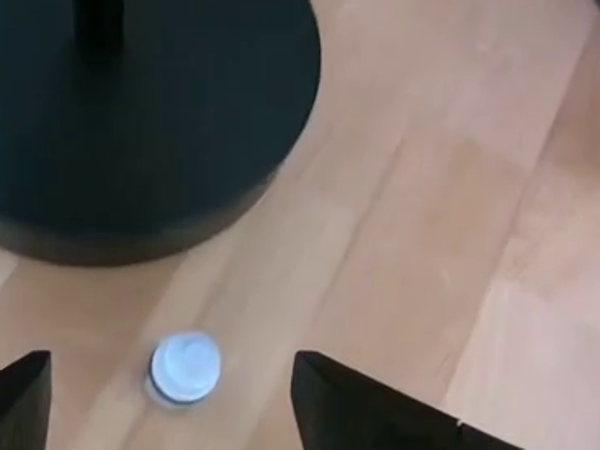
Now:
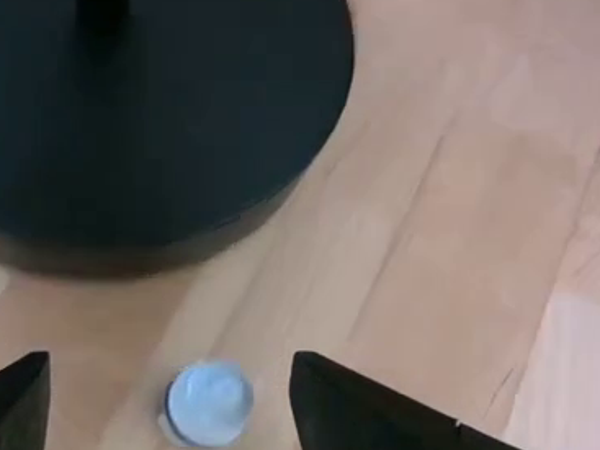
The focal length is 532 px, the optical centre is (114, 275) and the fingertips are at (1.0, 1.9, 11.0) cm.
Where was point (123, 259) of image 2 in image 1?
[115, 247]
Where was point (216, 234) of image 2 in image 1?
[198, 226]
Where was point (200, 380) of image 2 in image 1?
[177, 345]
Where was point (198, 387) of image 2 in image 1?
[175, 350]
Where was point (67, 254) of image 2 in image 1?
[66, 243]
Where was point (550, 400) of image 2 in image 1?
[484, 374]
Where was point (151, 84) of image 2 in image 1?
[141, 91]
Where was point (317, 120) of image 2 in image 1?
[289, 119]
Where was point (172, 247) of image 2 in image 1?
[157, 237]
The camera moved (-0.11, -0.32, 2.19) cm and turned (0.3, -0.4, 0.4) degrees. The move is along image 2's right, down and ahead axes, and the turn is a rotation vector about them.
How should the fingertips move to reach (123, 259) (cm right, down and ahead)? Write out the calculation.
In image 1: (115, 247)
Lens distortion: small
Without the rotation = (115, 247) rotated by (-0.3, 0.4, -0.4) degrees = (119, 250)
Shift in y = 250 - 259 = -9 px, too small to triangulate
Depth ≈ 14.4 cm
Right of the camera = (x - centre x) × depth / focal length = (123 - 114) × 14.4 / 532 = 0.2 cm
Down from the camera = (y - centre y) × depth / focal length = (259 - 275) × 14.4 / 532 = -0.4 cm
Offset = (right, down, depth) - fingertips = (0.2, -0.4, 14.4) - (1.0, 1.9, 11.0) = (-0.8, -2.3, 3.4) cm
Between the fingers? no
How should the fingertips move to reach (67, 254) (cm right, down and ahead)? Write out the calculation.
In image 1: (66, 243)
Lens distortion: small
Without the rotation = (66, 243) rotated by (-0.3, 0.4, -0.4) degrees = (70, 246)
Shift in y = 246 - 254 = -8 px, too small to triangulate
Depth ≈ 14.2 cm
Right of the camera = (x - centre x) × depth / focal length = (67 - 114) × 14.2 / 532 = -1.3 cm
Down from the camera = (y - centre y) × depth / focal length = (254 - 275) × 14.2 / 532 = -0.6 cm
Offset = (right, down, depth) - fingertips = (-1.3, -0.6, 14.2) - (1.0, 1.9, 11.0) = (-2.3, -2.5, 3.2) cm
Between the fingers? no
